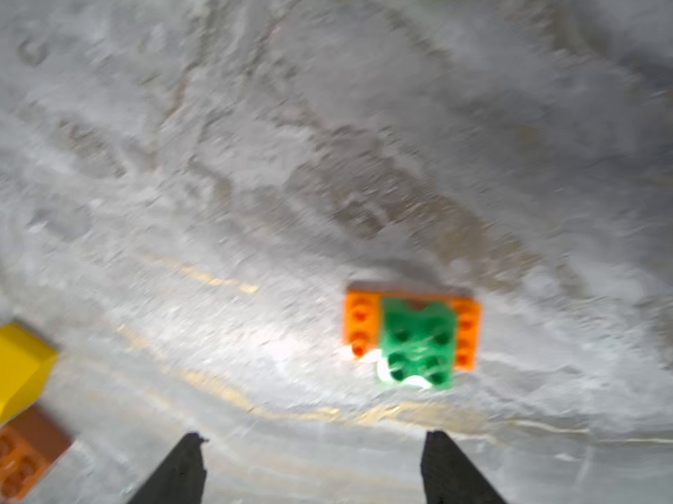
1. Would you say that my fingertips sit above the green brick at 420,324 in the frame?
No.
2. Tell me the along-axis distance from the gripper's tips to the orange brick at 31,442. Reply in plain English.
The along-axis distance from the fingertips to the orange brick at 31,442 works out to 6.6 cm.
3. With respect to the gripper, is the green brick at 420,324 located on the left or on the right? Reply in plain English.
For alignment with the green brick at 420,324, the direction of travel is right.
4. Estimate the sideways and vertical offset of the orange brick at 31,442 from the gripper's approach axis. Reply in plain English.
The in-plane displacement from the gripper axis to the orange brick at 31,442 amounts to 15.5 cm to the left and 8.5 cm down.
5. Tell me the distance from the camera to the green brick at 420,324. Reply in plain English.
The green brick at 420,324 appears at a camera distance of 15.0 cm.
